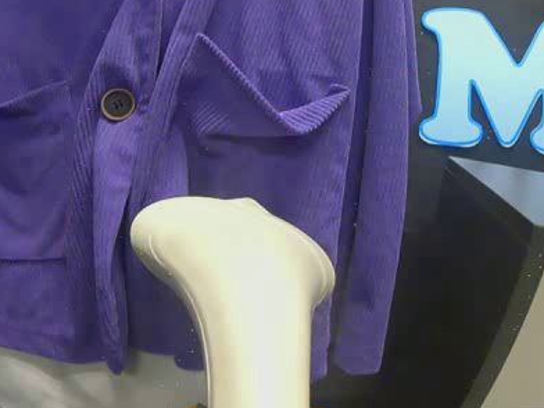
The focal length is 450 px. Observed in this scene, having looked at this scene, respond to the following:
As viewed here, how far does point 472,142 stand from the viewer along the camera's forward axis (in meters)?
0.76

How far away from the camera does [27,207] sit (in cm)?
31.7

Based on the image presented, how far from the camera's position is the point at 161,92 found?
266 mm

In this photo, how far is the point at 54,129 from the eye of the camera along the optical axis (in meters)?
0.30

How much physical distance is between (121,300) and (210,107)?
148 mm

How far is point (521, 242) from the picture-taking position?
0.772 ft

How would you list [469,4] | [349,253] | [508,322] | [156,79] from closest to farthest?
[508,322]
[156,79]
[349,253]
[469,4]

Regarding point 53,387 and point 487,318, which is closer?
point 487,318

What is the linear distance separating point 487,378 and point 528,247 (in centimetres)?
10.6

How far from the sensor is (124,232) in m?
0.27

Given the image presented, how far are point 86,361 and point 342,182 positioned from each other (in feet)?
0.81

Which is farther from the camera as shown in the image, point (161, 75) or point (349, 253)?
point (349, 253)

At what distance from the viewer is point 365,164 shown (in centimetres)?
30.1

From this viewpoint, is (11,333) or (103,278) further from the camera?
(11,333)

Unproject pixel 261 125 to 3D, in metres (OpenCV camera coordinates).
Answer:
(-0.006, -0.053, 0.266)

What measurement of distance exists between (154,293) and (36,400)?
22.4 centimetres

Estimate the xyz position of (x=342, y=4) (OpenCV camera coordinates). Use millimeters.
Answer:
(47, -149, 269)

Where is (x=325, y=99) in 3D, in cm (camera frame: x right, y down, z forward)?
(3.3, -7.5, 27.5)

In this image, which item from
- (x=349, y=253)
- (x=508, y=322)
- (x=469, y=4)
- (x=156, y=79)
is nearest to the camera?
(x=508, y=322)

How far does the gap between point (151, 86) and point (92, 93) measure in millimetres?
44

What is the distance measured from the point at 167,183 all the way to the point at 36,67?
15.8 cm

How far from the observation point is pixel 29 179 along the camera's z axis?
1.032ft

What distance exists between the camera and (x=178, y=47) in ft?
0.86
